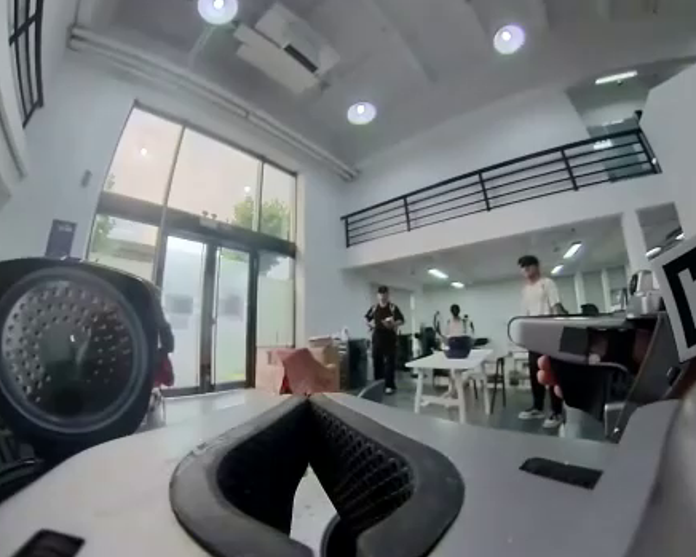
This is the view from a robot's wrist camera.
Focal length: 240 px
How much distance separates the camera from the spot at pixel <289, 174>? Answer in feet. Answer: 16.8
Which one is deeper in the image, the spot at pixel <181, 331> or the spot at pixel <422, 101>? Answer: spot at pixel <422, 101>
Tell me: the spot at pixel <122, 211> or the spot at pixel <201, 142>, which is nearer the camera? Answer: spot at pixel <122, 211>
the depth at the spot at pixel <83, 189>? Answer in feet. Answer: 5.8
